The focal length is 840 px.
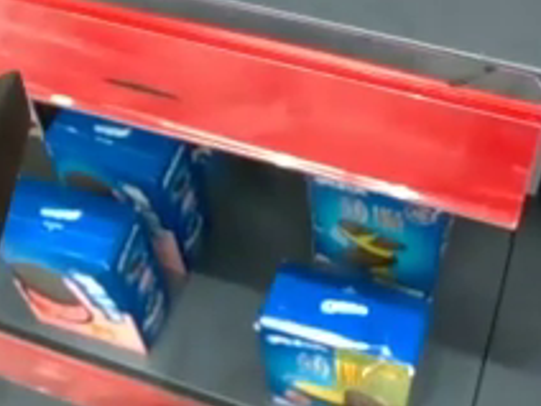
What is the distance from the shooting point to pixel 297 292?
502 millimetres

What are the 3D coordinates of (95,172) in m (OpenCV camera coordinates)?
(-0.111, -0.020, 0.534)

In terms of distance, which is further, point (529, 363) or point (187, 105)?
point (529, 363)

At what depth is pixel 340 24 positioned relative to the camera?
0.807 feet

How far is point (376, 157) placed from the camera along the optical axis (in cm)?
25.3

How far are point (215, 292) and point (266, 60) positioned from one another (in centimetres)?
38.4

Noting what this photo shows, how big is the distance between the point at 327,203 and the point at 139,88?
28.8cm

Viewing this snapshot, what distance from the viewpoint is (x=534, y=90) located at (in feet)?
0.751

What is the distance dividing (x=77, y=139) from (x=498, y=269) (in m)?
0.314

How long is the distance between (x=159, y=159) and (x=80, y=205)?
0.058 m

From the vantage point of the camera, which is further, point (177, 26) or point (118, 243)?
point (118, 243)

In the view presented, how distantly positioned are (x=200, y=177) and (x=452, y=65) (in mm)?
383

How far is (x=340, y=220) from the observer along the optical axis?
1.806ft

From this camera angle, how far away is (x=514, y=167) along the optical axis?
9.36 inches

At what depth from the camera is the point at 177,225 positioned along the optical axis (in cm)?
57.6

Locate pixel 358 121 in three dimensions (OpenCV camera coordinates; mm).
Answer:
(27, -25, 249)

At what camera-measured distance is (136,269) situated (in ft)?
1.790

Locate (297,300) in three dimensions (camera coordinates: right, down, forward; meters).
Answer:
(0.016, 0.056, 0.498)

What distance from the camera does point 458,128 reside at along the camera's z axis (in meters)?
0.238

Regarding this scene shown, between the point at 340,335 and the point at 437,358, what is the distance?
130 mm

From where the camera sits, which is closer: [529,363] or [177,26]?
[177,26]
